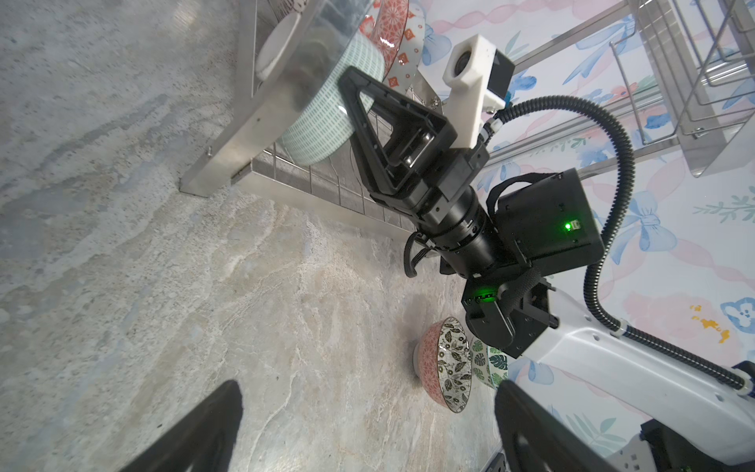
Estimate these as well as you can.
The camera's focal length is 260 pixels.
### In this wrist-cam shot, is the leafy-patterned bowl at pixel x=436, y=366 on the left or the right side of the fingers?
right

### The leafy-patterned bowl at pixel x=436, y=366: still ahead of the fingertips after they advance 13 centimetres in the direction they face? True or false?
true

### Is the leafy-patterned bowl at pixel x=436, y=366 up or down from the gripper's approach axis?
down

